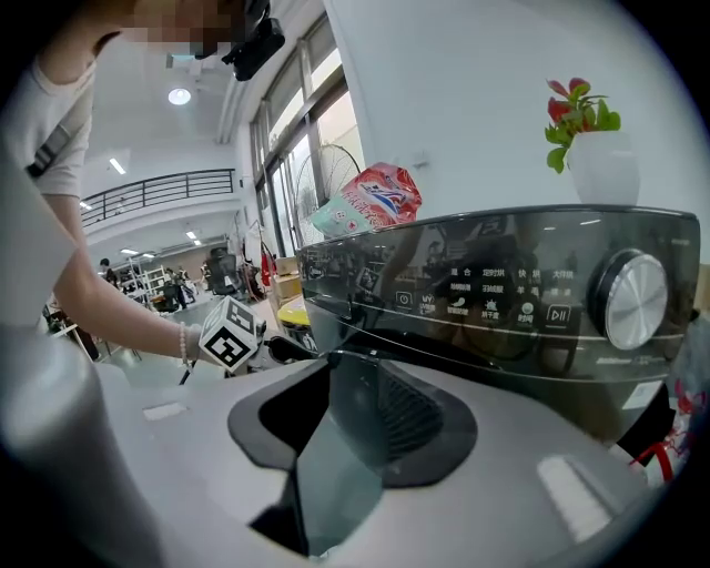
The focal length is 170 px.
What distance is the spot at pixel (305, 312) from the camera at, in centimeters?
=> 74.1
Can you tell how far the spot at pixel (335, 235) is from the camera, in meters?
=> 0.334
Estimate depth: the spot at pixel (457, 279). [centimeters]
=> 12.5
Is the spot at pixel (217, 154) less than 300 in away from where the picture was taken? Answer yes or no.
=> Yes.
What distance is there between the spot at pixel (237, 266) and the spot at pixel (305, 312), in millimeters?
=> 2704
